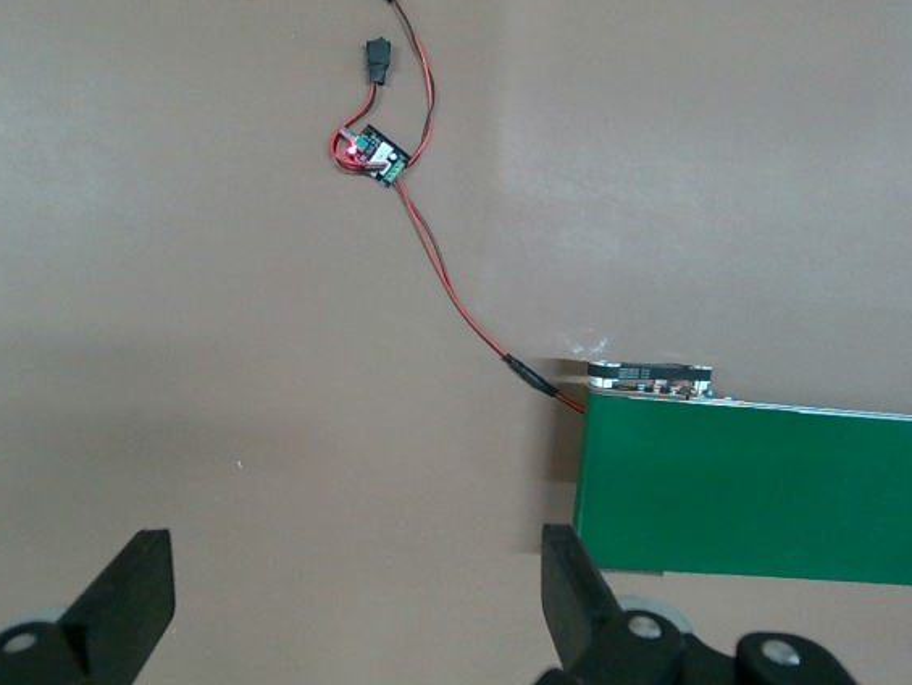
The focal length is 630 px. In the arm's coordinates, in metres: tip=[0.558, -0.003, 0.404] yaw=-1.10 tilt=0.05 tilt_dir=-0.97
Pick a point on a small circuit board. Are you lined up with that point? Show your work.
Small circuit board: pixel (386, 160)
Spot straight below the gripper: (368, 335)
Offset right in the image ~ 0.021 m
Offset up in the image ~ 0.158 m
Image right, in the arm's axes = (cos(yaw), sin(yaw)) = (cos(-1.10), sin(-1.10)) = (0.454, -0.891)
Image up, in the arm's axes = (-sin(yaw), cos(yaw)) = (0.891, 0.454)
Move = offset right * image right + offset up * image up = 0.021 * (0.454, -0.891) + 0.158 * (0.891, 0.454) = (0.150, 0.053) m
Target = tip + move = (0.558, -0.003) + (0.150, 0.053) = (0.708, 0.050) m
Length of the move = sqrt(0.150**2 + 0.053**2) = 0.159 m
Lined up (within 0.02 m)? 0.159 >= 0.02, so no
